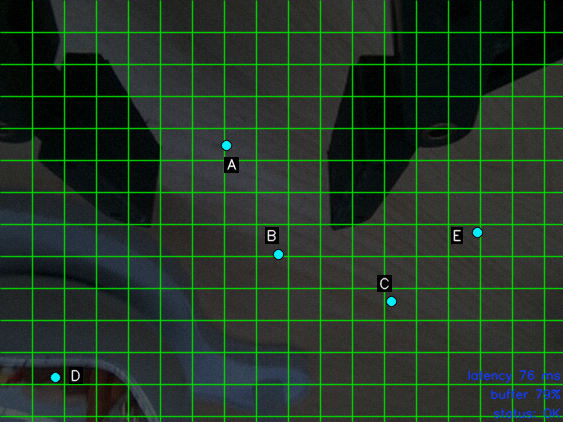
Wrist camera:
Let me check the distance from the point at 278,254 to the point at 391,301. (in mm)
About 87 mm.
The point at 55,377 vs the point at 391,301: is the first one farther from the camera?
No.
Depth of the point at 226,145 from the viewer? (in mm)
About 158 mm.
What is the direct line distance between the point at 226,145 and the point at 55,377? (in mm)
About 124 mm.
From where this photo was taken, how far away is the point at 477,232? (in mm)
About 215 mm.
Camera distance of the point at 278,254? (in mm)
About 200 mm.
